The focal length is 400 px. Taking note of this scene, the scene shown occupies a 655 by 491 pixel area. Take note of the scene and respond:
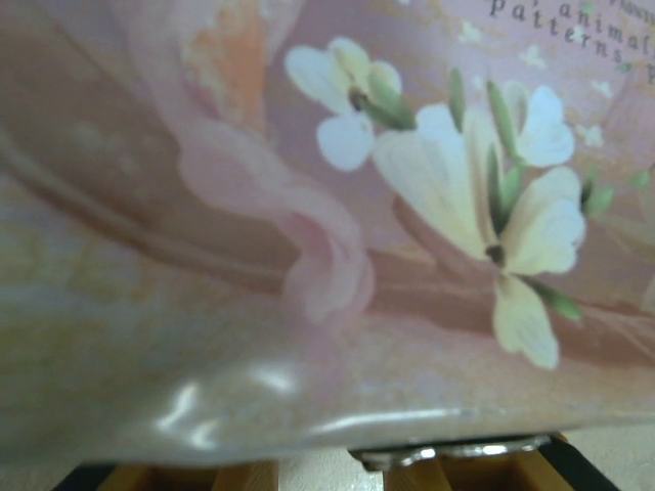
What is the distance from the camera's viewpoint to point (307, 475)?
11.0cm

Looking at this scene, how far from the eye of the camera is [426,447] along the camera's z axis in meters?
0.06

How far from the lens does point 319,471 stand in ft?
0.36

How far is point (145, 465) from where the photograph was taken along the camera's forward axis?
0.06 m

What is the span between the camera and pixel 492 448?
5.8 cm

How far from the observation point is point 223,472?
57mm

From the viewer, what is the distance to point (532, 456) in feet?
0.18

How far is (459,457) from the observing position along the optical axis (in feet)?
0.19

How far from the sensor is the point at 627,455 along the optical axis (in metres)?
0.16
